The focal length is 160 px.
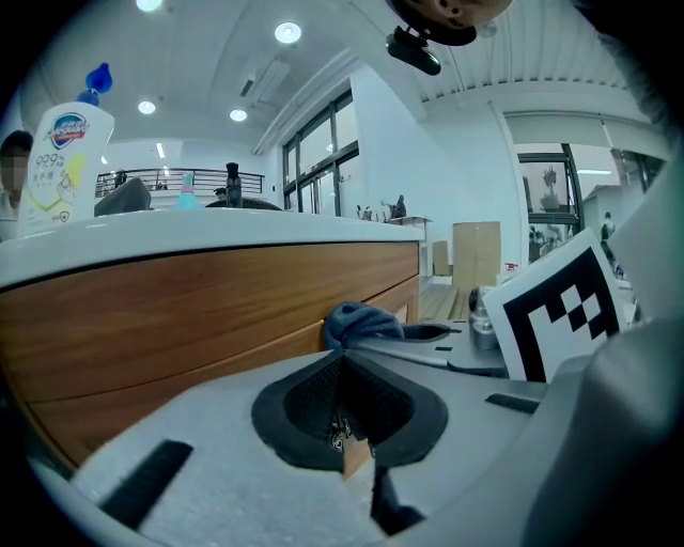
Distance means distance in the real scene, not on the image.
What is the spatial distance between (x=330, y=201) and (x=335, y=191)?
0.878 feet

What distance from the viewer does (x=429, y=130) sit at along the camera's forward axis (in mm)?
1740

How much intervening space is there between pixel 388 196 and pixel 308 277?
272.0 cm

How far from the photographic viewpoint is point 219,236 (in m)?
0.09

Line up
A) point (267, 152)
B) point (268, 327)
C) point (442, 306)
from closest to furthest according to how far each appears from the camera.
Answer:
point (268, 327) < point (442, 306) < point (267, 152)

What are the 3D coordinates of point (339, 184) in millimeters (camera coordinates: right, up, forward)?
(-42, 2010, 3455)

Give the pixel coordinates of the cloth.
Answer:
[358,317]

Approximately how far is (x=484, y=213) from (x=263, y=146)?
6765mm

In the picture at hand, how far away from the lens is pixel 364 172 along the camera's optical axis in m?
2.63

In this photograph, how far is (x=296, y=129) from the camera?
13.179ft

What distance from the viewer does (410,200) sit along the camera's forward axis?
219.5 centimetres

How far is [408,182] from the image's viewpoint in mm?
2154

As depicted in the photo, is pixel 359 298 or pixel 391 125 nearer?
pixel 359 298

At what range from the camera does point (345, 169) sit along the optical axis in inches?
129.34

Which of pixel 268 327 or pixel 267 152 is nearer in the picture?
pixel 268 327

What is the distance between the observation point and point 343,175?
11.031 ft

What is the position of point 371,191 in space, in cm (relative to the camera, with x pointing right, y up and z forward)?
(52.7, 139.1, 262.5)

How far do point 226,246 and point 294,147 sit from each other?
6.11 metres
